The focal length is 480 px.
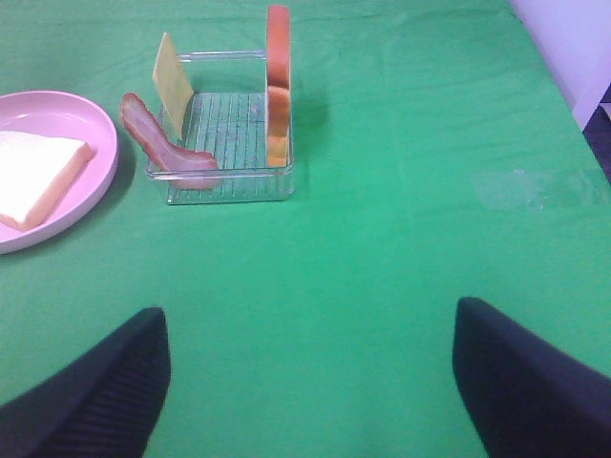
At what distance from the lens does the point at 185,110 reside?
54.5 cm

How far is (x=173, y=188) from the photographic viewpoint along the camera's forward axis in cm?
44.6

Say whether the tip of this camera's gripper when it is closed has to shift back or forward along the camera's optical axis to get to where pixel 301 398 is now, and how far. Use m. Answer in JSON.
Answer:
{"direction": "forward", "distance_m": 0.221}

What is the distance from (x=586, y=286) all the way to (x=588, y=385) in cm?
36.9

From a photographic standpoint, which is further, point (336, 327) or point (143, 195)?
point (143, 195)

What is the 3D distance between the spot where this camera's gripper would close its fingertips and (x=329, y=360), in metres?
0.25

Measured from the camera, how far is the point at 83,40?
24.93 inches

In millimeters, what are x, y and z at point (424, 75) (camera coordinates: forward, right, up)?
(583, 144, 166)

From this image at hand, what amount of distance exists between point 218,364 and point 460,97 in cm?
40.1

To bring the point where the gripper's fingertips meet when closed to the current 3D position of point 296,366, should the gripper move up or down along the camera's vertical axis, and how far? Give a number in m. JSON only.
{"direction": "down", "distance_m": 0.084}

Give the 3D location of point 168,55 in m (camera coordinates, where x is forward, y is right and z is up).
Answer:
(0.499, -0.142, 0.163)

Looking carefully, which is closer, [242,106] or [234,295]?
[234,295]

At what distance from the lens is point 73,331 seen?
0.38m

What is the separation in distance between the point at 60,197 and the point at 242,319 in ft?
0.73

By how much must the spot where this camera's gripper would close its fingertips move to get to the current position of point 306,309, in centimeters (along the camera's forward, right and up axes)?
(26.4, 0.1, -4.7)

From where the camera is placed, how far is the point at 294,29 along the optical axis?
0.65m

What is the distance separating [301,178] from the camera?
47.6 centimetres

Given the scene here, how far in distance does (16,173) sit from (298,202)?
0.26 meters

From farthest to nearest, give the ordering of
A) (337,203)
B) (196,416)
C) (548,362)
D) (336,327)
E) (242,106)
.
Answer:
(242,106) → (337,203) → (336,327) → (196,416) → (548,362)

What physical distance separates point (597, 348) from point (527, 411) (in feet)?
1.10

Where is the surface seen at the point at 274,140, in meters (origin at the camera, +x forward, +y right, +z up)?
(0.457, -0.030, 0.069)

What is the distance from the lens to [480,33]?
0.64 metres

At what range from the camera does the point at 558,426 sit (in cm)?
7.7

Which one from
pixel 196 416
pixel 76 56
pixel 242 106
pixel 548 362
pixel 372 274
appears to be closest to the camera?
pixel 548 362

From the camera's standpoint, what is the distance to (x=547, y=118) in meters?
0.53

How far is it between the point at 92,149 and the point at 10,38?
10.82 inches

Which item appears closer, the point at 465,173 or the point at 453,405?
the point at 453,405
